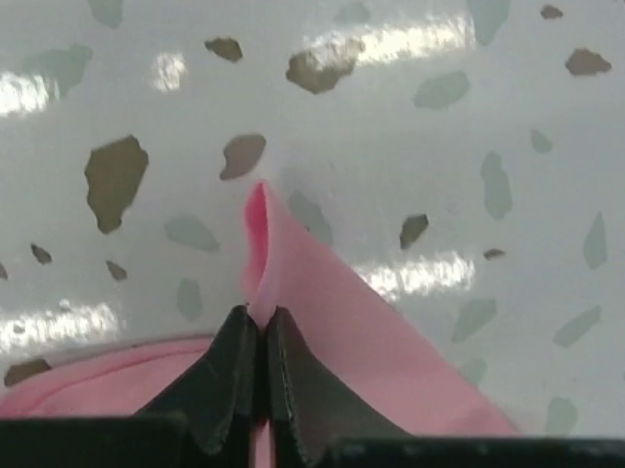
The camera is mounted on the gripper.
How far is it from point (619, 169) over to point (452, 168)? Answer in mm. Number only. 45
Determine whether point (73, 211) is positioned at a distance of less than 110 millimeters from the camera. no
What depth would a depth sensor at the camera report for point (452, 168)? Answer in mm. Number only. 151
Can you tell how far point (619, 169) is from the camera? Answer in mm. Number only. 157
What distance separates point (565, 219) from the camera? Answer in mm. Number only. 159
